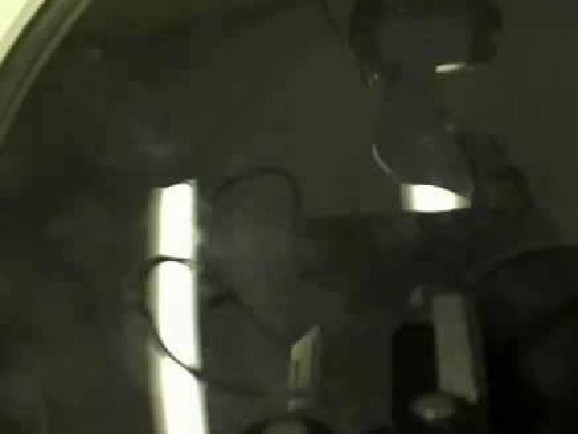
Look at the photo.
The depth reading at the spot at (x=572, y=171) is 0.211 m.
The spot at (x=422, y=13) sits 0.216 m from the camera.
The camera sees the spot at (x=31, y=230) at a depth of 0.212 m.
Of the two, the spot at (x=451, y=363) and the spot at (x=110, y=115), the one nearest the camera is the spot at (x=451, y=363).
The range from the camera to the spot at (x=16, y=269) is 0.211 m.
